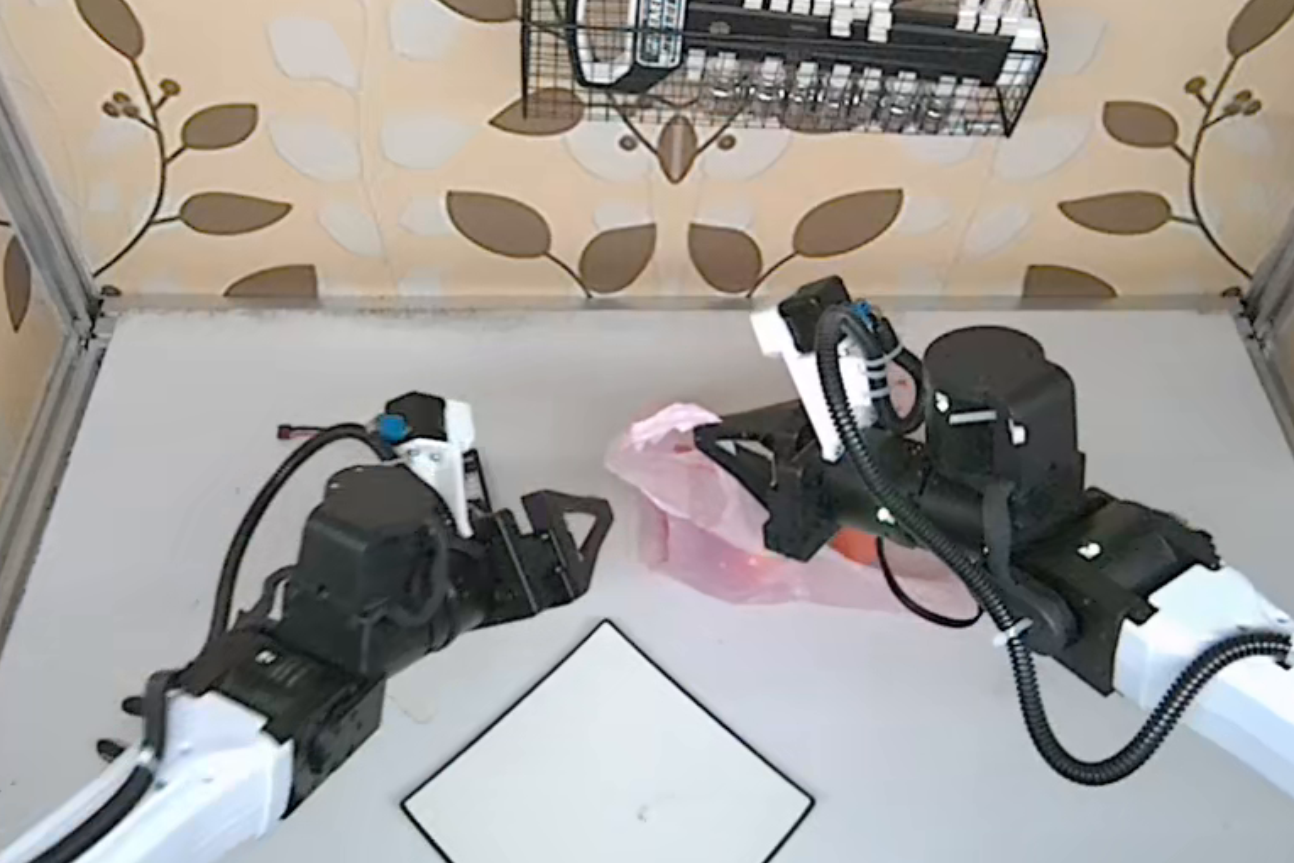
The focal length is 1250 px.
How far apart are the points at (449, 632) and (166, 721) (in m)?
0.178
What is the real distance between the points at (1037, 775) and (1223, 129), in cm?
77.8
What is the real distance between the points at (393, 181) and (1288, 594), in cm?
84.8
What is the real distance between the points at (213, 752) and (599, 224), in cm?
74.7
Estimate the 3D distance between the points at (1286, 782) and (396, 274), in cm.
92.9
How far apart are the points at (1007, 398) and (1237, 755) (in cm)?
18.0
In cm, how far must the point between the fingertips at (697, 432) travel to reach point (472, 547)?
15.3
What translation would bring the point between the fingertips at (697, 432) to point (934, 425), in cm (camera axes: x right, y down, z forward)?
10.3, -0.3, -15.4
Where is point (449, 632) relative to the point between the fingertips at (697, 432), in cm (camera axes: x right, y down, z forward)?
-14.5, 11.3, -5.7
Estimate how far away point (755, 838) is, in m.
0.879
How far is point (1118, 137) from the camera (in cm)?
111.7
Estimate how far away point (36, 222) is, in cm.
118.2
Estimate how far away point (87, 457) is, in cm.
113.8
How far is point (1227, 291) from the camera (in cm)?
126.3
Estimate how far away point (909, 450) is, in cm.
66.4
